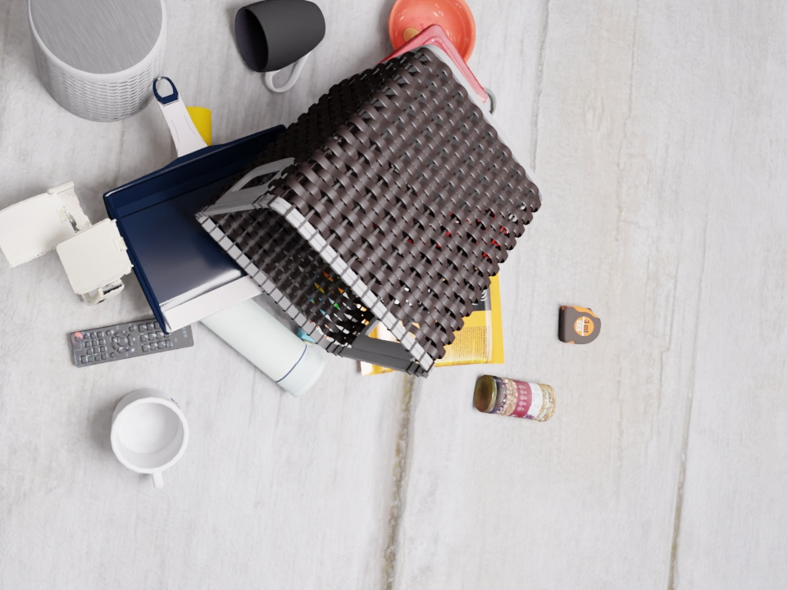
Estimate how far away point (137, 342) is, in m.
0.958
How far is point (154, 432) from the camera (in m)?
0.898
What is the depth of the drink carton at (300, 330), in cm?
102.5
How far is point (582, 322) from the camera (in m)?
1.115
